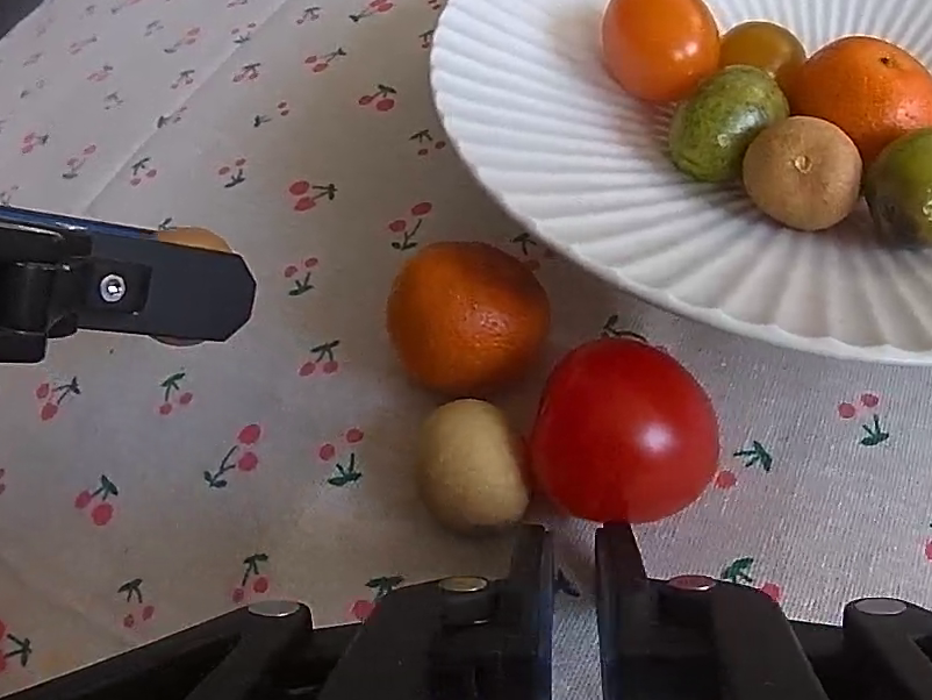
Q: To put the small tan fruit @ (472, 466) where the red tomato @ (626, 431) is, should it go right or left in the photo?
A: right
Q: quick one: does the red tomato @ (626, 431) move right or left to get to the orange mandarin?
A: left
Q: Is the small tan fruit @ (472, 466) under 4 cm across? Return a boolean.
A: True
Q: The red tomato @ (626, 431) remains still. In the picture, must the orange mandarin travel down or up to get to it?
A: down
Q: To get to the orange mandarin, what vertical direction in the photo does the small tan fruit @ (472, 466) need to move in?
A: up
